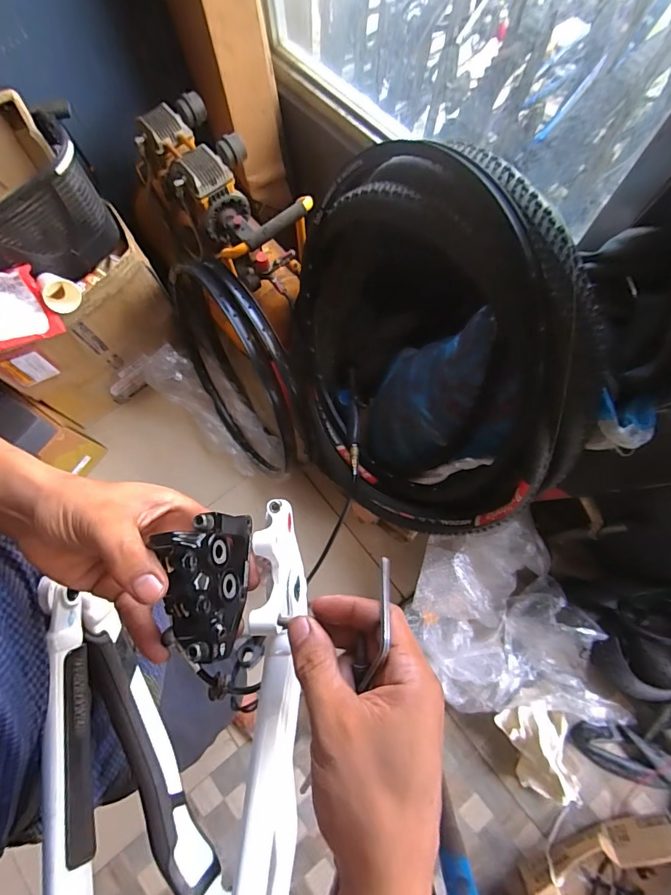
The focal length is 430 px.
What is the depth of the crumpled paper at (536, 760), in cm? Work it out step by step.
Edges: (524, 705), (565, 805)
Actual size ≈ 27.4 cm
Size in the image = √((565 − 524)² + (805 − 705)²) = 108 px
Distance = focal length × actual size ÷ size in the image = 430 × 27.4 ÷ 108 = 109.1 cm
